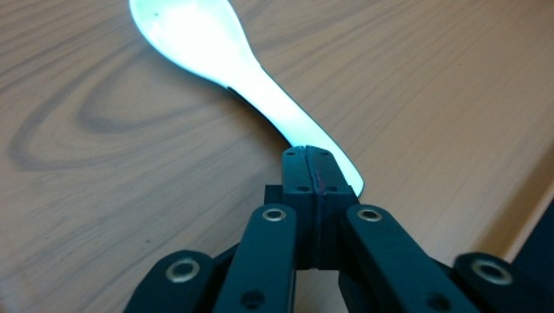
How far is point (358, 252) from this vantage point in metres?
0.063

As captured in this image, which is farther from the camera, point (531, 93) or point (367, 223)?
point (531, 93)

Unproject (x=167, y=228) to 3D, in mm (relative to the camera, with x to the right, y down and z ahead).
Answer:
(-40, 27, 104)

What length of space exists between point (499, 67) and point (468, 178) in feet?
0.258

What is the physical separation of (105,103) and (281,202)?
95mm

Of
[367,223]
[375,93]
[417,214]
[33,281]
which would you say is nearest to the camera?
[367,223]

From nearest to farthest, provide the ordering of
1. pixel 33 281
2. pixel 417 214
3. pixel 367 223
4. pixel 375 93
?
pixel 367 223
pixel 33 281
pixel 417 214
pixel 375 93

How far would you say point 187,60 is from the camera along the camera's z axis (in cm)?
12.4

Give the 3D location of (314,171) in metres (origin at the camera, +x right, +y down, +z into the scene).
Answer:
(0.011, 0.004, 0.085)

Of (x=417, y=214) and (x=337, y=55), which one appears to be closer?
(x=417, y=214)

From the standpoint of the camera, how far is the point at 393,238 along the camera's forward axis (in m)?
0.062

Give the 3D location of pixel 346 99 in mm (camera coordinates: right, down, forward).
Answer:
(34, -28, 138)

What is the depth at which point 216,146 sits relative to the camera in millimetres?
121

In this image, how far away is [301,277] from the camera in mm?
99

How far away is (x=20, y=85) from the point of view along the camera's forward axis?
124mm

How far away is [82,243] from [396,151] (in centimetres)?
13.0

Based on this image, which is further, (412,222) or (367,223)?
(412,222)

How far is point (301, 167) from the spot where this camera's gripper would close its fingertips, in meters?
0.026

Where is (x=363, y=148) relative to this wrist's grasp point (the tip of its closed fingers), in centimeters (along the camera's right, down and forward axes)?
(2.9, -1.1, 1.3)

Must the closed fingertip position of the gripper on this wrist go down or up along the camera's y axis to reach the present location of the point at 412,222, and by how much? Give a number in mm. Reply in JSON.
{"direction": "down", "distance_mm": 19}

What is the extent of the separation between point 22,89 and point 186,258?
4.86 inches

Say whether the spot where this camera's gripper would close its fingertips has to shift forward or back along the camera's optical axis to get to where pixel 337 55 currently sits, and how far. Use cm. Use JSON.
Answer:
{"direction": "forward", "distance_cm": 3.7}

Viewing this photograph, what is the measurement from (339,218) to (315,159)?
0.022 metres

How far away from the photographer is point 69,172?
0.359ft

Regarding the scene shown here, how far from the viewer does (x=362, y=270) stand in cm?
6.1

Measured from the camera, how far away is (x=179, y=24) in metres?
0.131

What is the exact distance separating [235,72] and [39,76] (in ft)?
0.296
